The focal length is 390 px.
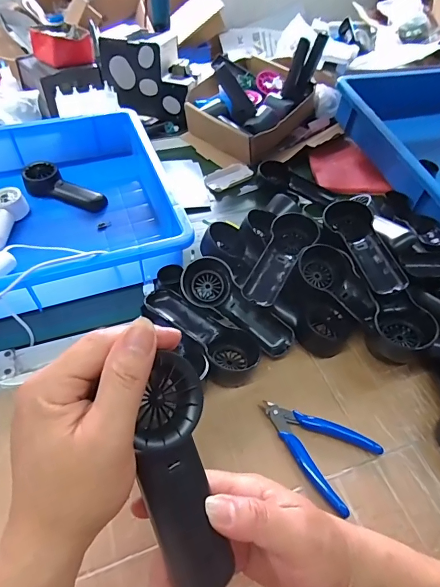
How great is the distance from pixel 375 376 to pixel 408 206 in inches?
13.68

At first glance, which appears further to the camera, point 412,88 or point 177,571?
point 412,88

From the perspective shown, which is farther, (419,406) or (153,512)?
(419,406)

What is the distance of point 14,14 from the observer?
7.139 feet

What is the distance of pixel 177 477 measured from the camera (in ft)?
0.768

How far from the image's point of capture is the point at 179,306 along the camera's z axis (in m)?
0.474

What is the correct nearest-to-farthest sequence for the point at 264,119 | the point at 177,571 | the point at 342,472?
the point at 177,571 → the point at 342,472 → the point at 264,119

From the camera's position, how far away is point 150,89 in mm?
806

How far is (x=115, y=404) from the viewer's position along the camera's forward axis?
0.193 m

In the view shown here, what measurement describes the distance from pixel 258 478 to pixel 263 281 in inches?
9.85

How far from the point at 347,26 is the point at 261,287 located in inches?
36.62

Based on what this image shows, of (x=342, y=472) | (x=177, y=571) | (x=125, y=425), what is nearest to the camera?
(x=125, y=425)

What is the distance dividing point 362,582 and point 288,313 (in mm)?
273

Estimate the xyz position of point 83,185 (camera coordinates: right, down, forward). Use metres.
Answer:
(-0.241, -0.190, 0.693)

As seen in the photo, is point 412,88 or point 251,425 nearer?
point 251,425

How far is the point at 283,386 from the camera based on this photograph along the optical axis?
1.434 feet

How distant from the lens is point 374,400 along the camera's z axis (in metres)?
0.431

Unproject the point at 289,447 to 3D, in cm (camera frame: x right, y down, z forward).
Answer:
(6.9, 15.3, 38.9)

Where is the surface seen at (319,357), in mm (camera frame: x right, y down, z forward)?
(117, 75, 462)

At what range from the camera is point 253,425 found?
1.332 ft

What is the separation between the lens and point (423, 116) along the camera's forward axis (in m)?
1.154

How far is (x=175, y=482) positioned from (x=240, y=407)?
0.631 ft

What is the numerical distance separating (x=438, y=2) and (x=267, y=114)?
2.253 feet
